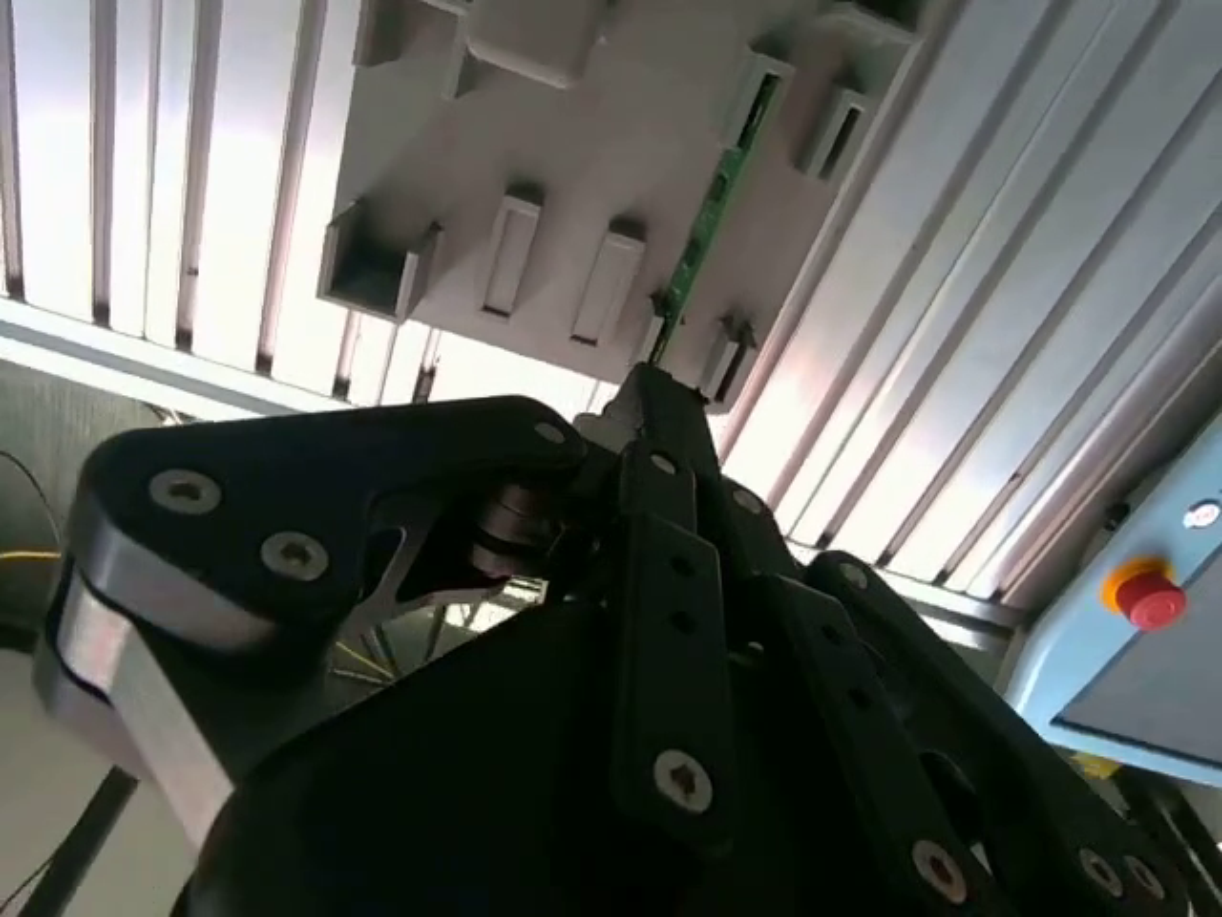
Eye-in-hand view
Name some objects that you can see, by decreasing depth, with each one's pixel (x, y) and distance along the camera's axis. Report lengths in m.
- blue gray control panel: [1125, 667], 0.439 m
- red emergency stop button: [1150, 600], 0.379 m
- green circuit board: [730, 169], 0.306 m

